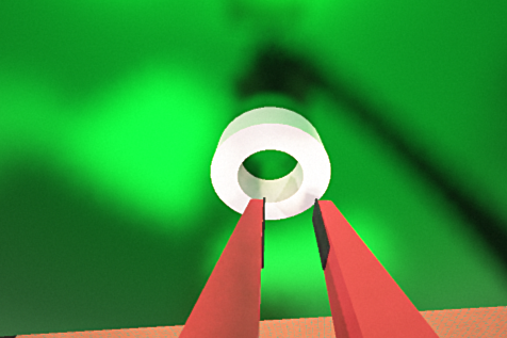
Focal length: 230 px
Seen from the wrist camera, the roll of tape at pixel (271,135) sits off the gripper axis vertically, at three centimetres up.
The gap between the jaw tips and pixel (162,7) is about nine centimetres.
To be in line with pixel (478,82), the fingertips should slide nine centimetres right.
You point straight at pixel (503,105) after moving ten centimetres right and three centimetres up.
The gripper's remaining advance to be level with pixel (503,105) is four centimetres.
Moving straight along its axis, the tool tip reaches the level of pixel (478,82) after three centimetres.
